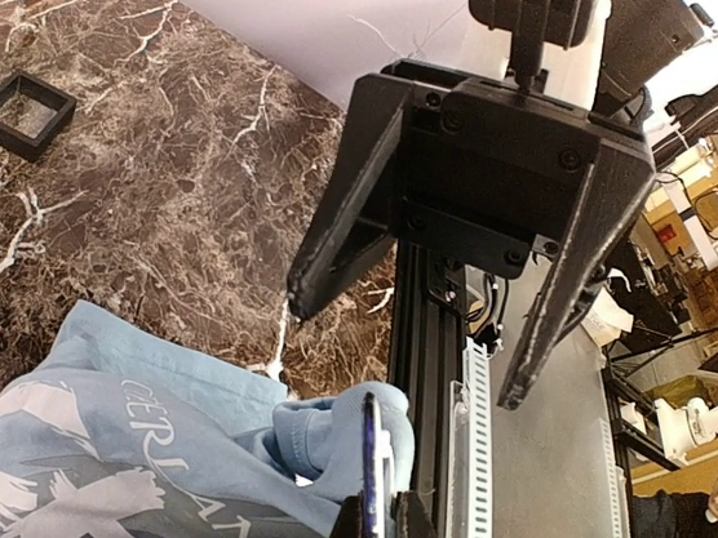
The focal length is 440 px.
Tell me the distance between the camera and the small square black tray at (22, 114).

around 281 millimetres

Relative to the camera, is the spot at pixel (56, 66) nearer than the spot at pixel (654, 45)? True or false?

false

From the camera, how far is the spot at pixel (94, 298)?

around 267 millimetres

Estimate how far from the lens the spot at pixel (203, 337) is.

around 310 millimetres

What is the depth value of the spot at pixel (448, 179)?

around 156 millimetres

